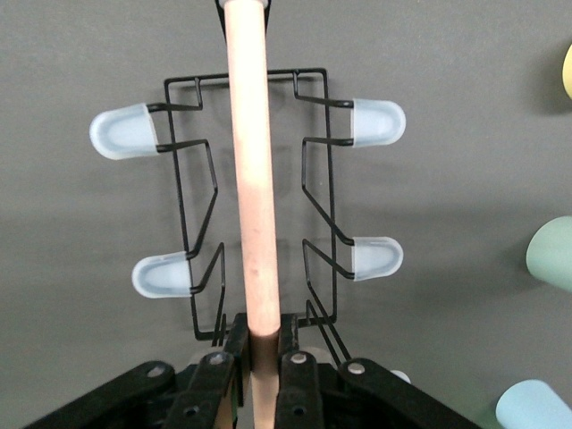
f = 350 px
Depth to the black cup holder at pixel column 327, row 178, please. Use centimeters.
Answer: 33.5 cm
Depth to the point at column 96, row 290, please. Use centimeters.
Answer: 33.6 cm
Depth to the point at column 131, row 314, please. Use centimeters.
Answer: 34.6 cm
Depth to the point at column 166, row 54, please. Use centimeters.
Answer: 29.1 cm
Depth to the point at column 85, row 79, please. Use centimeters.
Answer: 28.8 cm
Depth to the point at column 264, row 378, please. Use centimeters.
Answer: 14.6 cm
